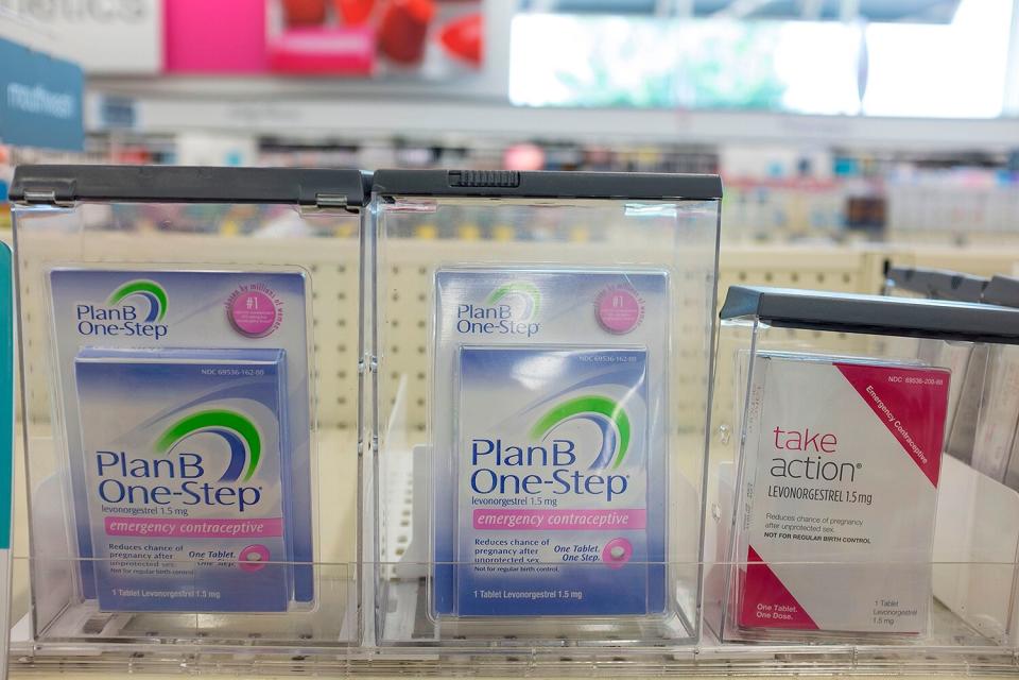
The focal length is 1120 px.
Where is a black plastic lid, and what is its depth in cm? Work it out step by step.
Pixel: (191, 184)
Endpoints: (13, 184), (369, 184)
Span in the image = 369 - 13 = 356 px
True span ≈ 16.4 cm
Distance = focal length * true span / span in the image = 1120 * 16.4 / 356 = 51.6 cm
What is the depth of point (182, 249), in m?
0.559
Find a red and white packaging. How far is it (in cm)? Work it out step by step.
Pixel: (839, 495)
Endpoints: (826, 629), (853, 359)
Span in the image = sqrt((853 - 826)^2 + (629 - 359)^2) = 271 px
True span ≈ 12.9 cm
Distance = focal length * true span / span in the image = 1120 * 12.9 / 271 = 53.3 cm
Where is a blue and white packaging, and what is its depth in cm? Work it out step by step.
Pixel: (550, 443)
Endpoints: (547, 615), (553, 271)
Span in the image = sqrt((553 - 547)^2 + (615 - 271)^2) = 344 px
True span ≈ 16.3 cm
Distance = focal length * true span / span in the image = 1120 * 16.3 / 344 = 53.1 cm
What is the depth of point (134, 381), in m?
0.516
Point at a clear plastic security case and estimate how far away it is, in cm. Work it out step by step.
Pixel: (206, 344)
Endpoints: (180, 170), (202, 642)
Span in the image = sqrt((202 - 180)^2 + (642 - 170)^2) = 473 px
True span ≈ 22.3 cm
Distance = focal length * true span / span in the image = 1120 * 22.3 / 473 = 52.8 cm
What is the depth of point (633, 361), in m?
0.525
